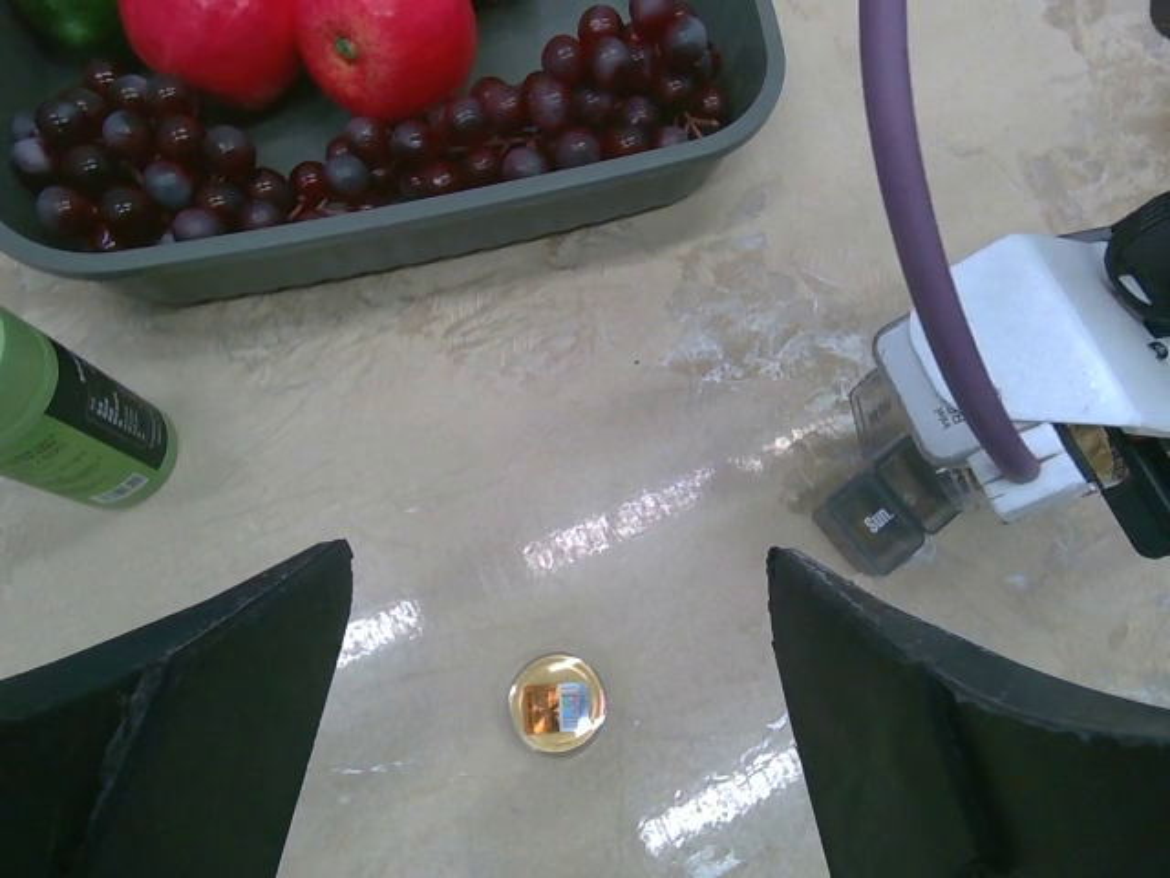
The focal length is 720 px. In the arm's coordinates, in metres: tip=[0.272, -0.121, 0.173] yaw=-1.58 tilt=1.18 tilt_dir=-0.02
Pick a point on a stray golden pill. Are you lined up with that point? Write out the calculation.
Stray golden pill: pixel (556, 703)
Going straight down, the gripper lands at: (562, 627)
Offset right in the picture ≈ -0.002 m
Offset up in the picture ≈ -0.029 m
Picture right, in the arm's axes = (cos(yaw), sin(yaw)) = (cos(-1.58), sin(-1.58)) = (-0.009, -1.000)
Picture up, in the arm's axes = (-sin(yaw), cos(yaw)) = (1.000, -0.009)
Move = offset right * picture right + offset up * picture up = -0.002 * (-0.009, -1.000) + (-0.029) * (1.000, -0.009) = (-0.029, 0.002) m
Target = tip + move = (0.272, -0.121) + (-0.029, 0.002) = (0.243, -0.119) m
Length of the move = sqrt((-0.029)^2 + 0.002^2) = 0.029 m
Lined up (within 0.02 m)? 0.029 >= 0.02, so no
